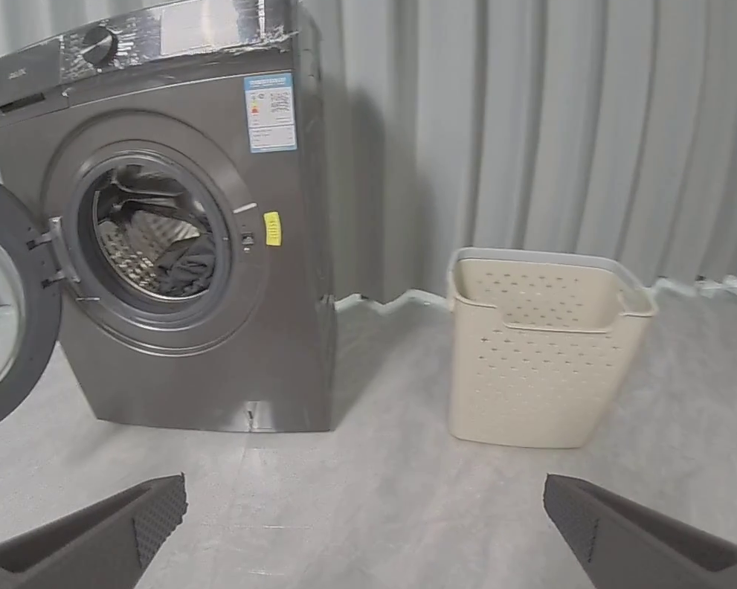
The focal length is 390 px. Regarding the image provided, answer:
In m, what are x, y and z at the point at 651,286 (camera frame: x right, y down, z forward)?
(1.138, -0.026, 1.355)

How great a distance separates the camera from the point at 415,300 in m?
1.38

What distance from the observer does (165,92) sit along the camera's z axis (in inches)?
19.38

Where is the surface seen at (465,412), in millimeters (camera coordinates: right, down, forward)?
(202, 244, 772)

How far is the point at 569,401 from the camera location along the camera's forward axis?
2.307ft

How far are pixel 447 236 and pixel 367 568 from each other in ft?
3.21

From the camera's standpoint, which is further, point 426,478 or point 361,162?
point 361,162

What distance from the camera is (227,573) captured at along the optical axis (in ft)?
1.82

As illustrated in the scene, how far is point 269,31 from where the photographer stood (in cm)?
45.6

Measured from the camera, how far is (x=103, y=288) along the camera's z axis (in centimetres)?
66.5

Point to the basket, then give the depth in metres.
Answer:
(543,340), 0.654 metres

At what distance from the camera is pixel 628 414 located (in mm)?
838

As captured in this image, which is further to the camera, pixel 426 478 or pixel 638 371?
pixel 638 371

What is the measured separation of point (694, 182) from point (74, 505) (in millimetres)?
2072

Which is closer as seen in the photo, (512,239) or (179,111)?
(179,111)

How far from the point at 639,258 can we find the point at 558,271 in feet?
2.54

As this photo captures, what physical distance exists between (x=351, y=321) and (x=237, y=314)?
2.028 feet

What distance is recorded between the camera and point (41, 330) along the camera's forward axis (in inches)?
22.80
